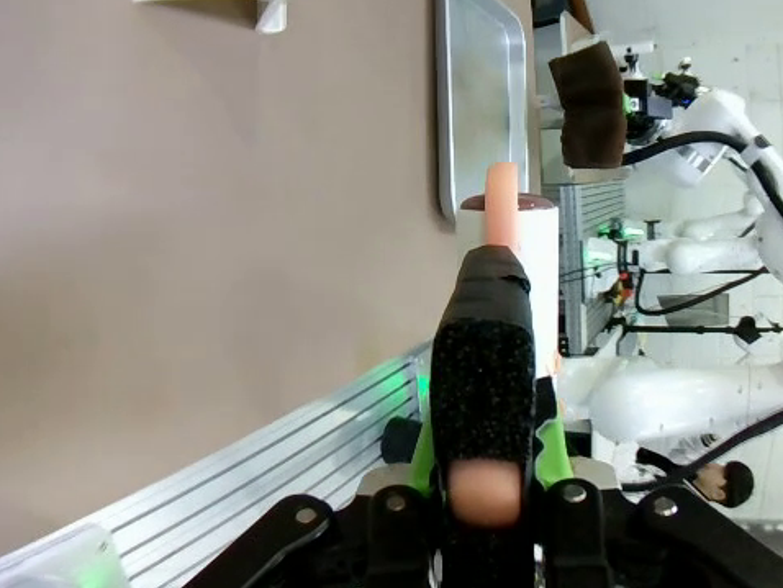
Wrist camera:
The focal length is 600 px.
Which is the more distant of the brown cloth located at (590, 87) and the silver tray?
Answer:
the silver tray
how long is the brown cloth located at (590, 87)
Answer:
14.9 cm
Could you tell me how far apart the silver tray located at (480, 40) and the brown cloth located at (590, 87) really are?
Answer:
23.7 cm
